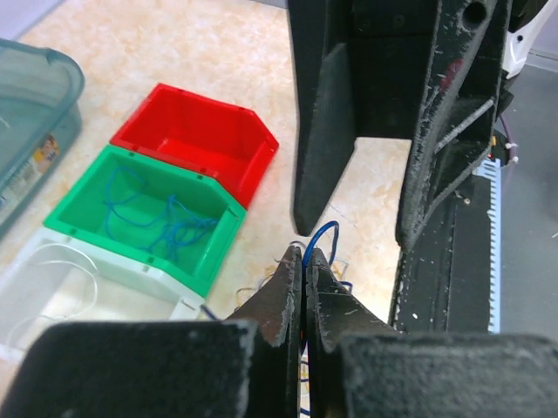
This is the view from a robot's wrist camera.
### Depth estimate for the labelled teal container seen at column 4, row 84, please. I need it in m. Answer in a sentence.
The labelled teal container seen at column 4, row 84 sits 0.562 metres from the camera.

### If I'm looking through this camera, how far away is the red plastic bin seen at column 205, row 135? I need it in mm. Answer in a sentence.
In this image, the depth of the red plastic bin seen at column 205, row 135 is roughly 548 millimetres.

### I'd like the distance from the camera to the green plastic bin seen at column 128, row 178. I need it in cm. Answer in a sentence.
The green plastic bin seen at column 128, row 178 is at a depth of 47.7 centimetres.

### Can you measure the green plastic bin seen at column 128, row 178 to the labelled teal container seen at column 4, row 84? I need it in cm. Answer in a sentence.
The straight-line distance between the green plastic bin seen at column 128, row 178 and the labelled teal container seen at column 4, row 84 is 28.6 centimetres.

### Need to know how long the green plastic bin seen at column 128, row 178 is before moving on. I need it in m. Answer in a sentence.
The object referred to as the green plastic bin seen at column 128, row 178 is roughly 0.182 metres long.

